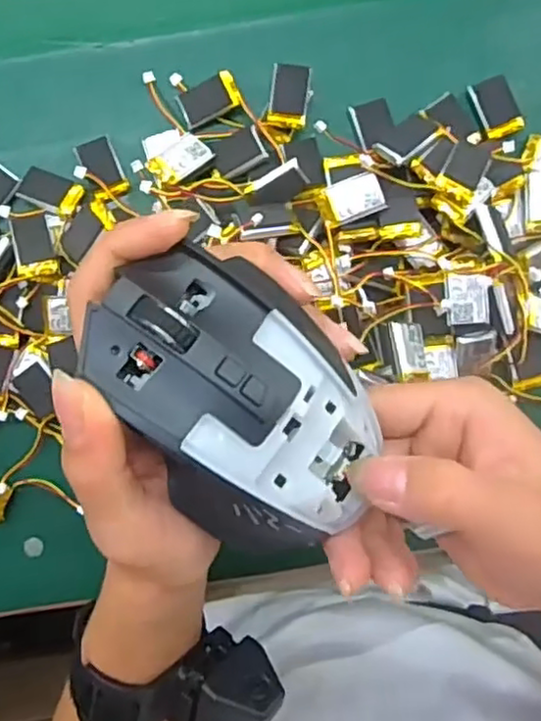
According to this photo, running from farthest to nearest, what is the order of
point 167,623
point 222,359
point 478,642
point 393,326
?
point 478,642 > point 393,326 > point 167,623 > point 222,359

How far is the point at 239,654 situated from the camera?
1.008 feet

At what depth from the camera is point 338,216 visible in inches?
12.96

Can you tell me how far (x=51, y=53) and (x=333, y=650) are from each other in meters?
0.391

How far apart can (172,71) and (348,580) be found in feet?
0.890

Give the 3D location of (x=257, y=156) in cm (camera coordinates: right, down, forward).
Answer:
(-0.8, -10.8, 34.4)

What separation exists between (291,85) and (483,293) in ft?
0.473

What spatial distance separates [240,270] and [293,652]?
0.294 m

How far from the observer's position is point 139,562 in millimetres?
213

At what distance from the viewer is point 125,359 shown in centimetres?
20.2

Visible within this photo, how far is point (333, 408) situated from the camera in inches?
8.51

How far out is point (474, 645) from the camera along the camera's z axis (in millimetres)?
412

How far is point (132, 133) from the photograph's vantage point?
349 millimetres

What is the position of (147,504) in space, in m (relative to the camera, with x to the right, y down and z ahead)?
(-0.040, 0.045, 0.213)

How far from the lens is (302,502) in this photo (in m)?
0.211

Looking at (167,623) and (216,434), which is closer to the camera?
(216,434)

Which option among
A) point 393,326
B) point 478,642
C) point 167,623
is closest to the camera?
point 167,623

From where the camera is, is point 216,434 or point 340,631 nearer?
point 216,434

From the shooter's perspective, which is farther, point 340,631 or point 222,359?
point 340,631

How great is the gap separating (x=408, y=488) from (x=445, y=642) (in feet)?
0.795

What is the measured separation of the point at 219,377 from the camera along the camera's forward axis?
0.196 m

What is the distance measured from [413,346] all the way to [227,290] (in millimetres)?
150

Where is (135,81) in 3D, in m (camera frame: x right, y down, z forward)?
(-0.074, -0.152, 0.350)
